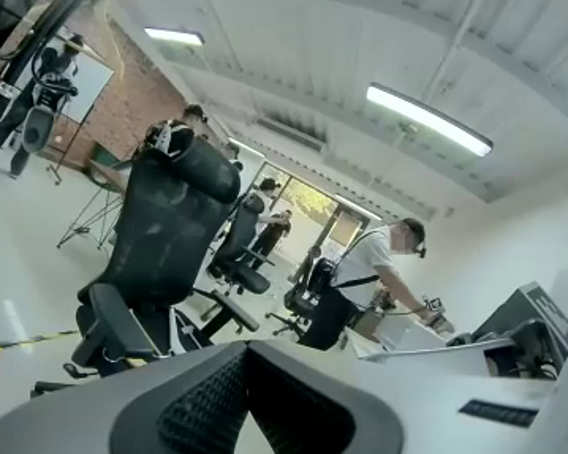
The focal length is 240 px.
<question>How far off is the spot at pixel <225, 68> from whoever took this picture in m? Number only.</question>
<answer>3.52</answer>
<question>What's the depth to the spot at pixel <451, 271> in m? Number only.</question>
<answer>3.45</answer>
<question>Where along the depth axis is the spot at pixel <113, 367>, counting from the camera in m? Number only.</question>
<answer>0.49</answer>
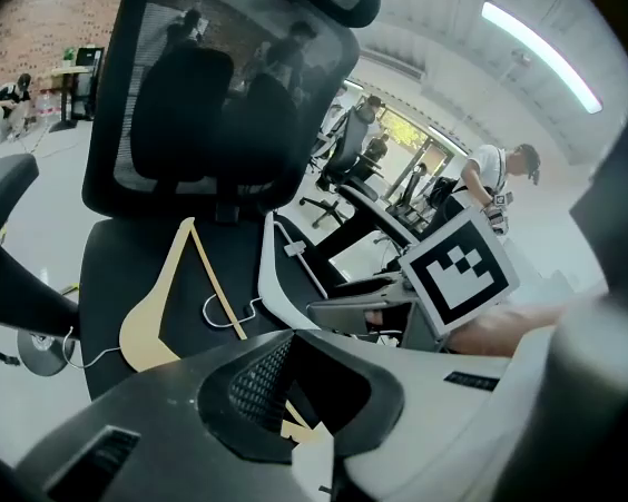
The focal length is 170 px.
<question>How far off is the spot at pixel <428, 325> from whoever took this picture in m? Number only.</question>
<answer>0.10</answer>
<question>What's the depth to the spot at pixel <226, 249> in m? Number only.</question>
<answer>0.31</answer>
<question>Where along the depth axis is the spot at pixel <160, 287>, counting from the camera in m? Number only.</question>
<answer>0.18</answer>
